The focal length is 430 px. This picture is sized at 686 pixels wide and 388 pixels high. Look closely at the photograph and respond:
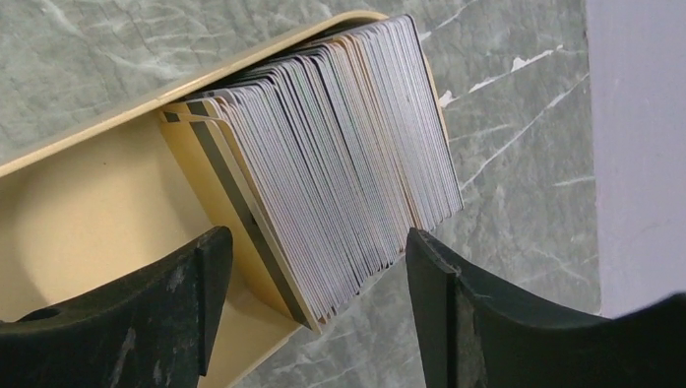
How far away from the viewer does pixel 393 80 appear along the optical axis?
0.154 meters

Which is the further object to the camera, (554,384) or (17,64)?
(17,64)

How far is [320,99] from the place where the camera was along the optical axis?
14.0cm

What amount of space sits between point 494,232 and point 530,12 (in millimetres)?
153

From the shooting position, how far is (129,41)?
15.4 centimetres

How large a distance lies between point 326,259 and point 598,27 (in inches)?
12.20

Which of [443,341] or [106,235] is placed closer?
[443,341]

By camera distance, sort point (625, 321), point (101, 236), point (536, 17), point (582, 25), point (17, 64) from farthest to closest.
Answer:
point (582, 25)
point (536, 17)
point (101, 236)
point (17, 64)
point (625, 321)

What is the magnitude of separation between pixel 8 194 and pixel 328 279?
0.110 metres

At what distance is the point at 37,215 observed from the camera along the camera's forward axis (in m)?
0.145

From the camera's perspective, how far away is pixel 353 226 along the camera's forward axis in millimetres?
156

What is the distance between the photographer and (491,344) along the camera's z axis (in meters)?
0.070

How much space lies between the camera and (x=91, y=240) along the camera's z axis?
15.5cm

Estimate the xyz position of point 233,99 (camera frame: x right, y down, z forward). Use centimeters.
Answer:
(-3.2, -2.8, 12.4)

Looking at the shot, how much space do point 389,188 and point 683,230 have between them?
31.8 cm

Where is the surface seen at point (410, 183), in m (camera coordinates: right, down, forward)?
(0.026, -0.004, 0.168)

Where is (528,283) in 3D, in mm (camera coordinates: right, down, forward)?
(148, 71, 345)

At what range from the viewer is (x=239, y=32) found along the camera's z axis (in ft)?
0.579

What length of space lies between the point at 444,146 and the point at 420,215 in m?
0.030

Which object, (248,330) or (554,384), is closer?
(554,384)

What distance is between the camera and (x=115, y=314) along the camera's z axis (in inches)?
2.97

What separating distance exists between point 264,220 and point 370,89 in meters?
0.058

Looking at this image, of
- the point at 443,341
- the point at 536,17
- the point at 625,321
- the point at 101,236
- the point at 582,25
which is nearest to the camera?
the point at 625,321
